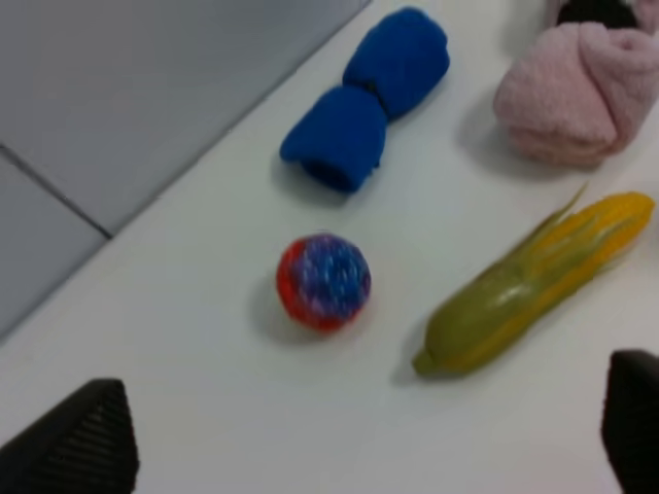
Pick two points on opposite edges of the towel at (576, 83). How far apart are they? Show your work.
Physical size ≈ 9.8 cm
Edges: (571, 165), (581, 24)
Apparent size = √((581 − 571)² + (165 − 24)²) = 141 px
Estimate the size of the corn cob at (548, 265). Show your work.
Physical size ≈ 19.0 cm
Edges: (418, 372), (637, 192)
Apparent size = √((637 − 418)² + (372 − 192)²) = 283 px
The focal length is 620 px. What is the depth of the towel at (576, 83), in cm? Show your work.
Distance = focal length × physical size / apparent size = 620 × 9.8 / 141 = 43.1 cm
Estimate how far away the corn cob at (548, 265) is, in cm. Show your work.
Distance = focal length × physical size / apparent size = 620 × 19.0 / 283 = 41.6 cm
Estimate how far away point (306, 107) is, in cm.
55.4
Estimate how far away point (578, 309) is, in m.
0.436
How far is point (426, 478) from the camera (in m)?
0.412
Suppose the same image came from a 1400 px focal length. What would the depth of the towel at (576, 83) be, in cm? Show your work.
Distance = focal length × physical size / apparent size = 1400 × 9.8 / 141 = 97.3 cm
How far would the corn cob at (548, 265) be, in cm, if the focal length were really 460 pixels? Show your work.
Distance = focal length × physical size / apparent size = 460 × 19.0 / 283 = 30.9 cm
